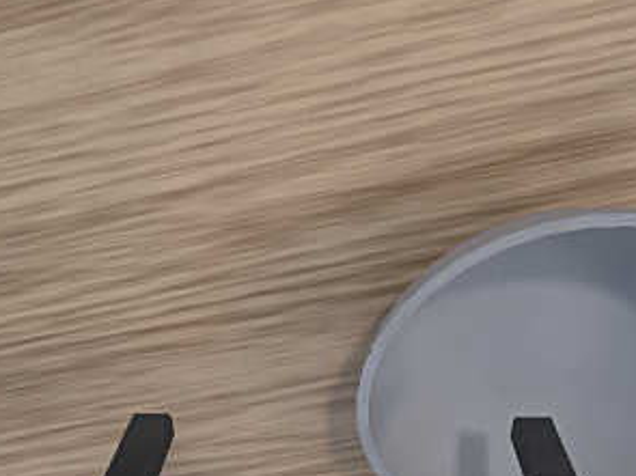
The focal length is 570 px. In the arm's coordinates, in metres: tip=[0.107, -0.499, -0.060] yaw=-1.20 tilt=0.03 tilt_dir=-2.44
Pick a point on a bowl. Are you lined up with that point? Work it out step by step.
Bowl: at (585, 352)
Going straight down, the gripper lands at: (342, 333)
Gap right in the picture ≈ 0.072 m
Gap up in the picture ≈ -0.003 m
Picture right, in the arm's axes = (cos(yaw), sin(yaw)) = (cos(-1.20), sin(-1.20)) = (0.362, -0.932)
Picture up, in the arm's axes = (-sin(yaw), cos(yaw)) = (0.932, 0.362)
Move = gap right × picture right + gap up × picture up = 0.072 × (0.362, -0.932) + (-0.003) × (0.932, 0.362) = (0.023, -0.068) m
Target = tip + move = (0.107, -0.499) + (0.023, -0.068) = (0.130, -0.567) m
Distance to move = √(0.023² + (-0.068)²) = 0.072 m
Lined up (within 0.02 m)? 0.072 ≥ 0.02, so no
